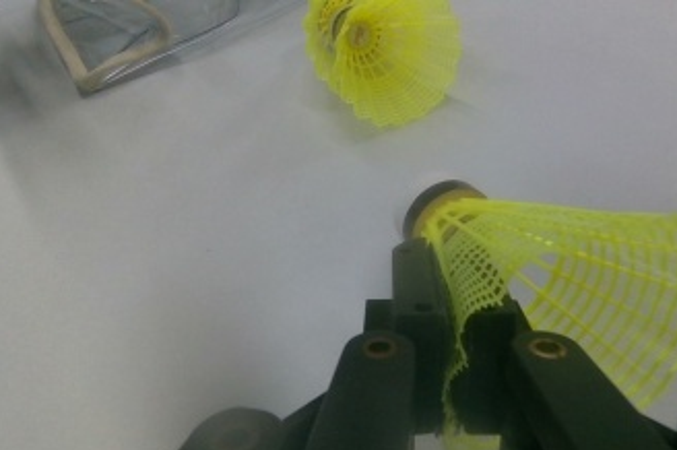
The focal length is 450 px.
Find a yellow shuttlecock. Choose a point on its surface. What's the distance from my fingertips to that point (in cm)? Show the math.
Where the fingertips would meet: at (431, 273), depth ≈ 11.2 cm
Yellow shuttlecock: at (382, 46), depth ≈ 24.1 cm
Ahead = object depth − fingertip depth = 24.1 − 11.2 = 12.9 cm
Right of the fingertips ≈ -1.6 cm
Down from the fingertips ≈ -11.4 cm
Straight-line distance = √(ahead² + right² + down²) = √(12.9² + (-1.6)² + (-11.4)²) = 17.3 cm
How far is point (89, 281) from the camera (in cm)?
19.9
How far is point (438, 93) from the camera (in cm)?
23.2
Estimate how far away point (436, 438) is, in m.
0.119
